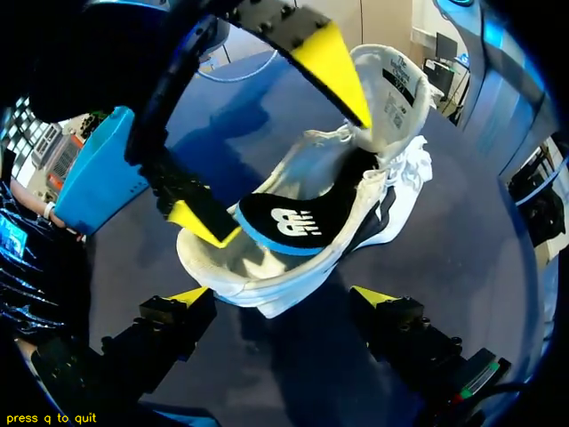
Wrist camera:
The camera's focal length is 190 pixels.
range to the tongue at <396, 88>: 8.1 centimetres
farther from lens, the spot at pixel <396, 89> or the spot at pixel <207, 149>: The spot at pixel <207, 149>
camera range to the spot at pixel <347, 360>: 14.2 centimetres
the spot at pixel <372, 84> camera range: 9.7 centimetres
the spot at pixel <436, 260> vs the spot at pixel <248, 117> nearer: The spot at pixel <436, 260>
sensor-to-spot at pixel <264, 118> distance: 32.9 centimetres
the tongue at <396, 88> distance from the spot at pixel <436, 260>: 19.4 centimetres
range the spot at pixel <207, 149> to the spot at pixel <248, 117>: 10.7 centimetres
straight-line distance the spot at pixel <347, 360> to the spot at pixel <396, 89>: 23.4 centimetres
